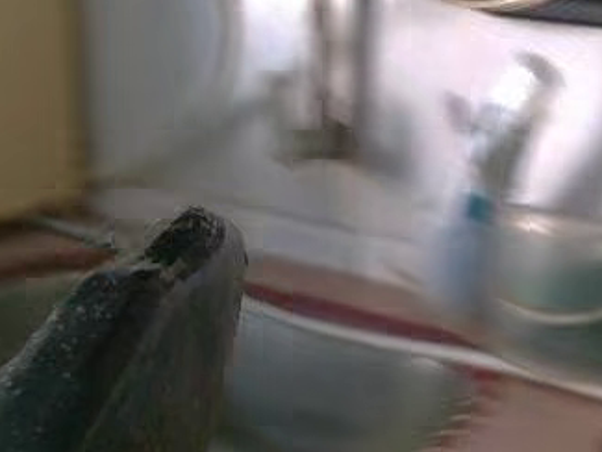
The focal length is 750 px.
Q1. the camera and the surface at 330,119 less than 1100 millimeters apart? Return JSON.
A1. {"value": true}

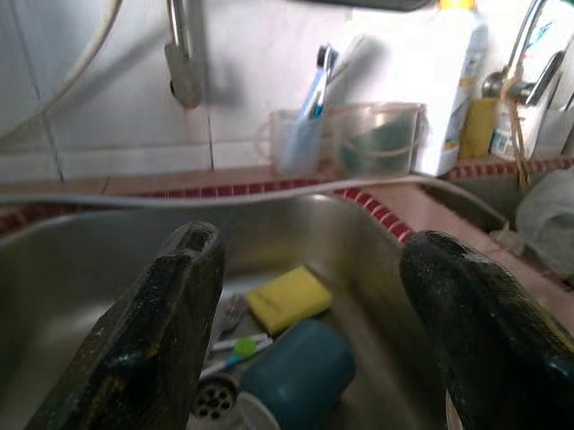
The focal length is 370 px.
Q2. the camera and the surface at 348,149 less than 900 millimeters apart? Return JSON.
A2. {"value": true}

